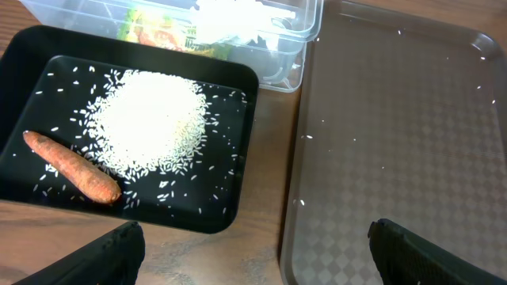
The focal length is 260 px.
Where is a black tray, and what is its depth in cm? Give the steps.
Pixel: (48, 50)
Edges: (105, 214), (134, 43)
Size in pixels = √((134 - 105)² + (214 - 43)²) = 173 px
Real size ≈ 19.1 cm
Distance = focal length × real size / size in pixels = 260 × 19.1 / 173 = 28.7 cm
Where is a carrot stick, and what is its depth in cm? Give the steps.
Pixel: (92, 181)
Edges: (64, 175), (78, 155)
Size in pixels = √((78 - 64)² + (175 - 155)²) = 24 px
Real size ≈ 2.3 cm
Distance = focal length × real size / size in pixels = 260 × 2.3 / 24 = 24.9 cm
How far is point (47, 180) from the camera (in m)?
0.270
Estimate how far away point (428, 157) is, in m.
0.326
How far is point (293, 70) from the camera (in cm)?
34.6
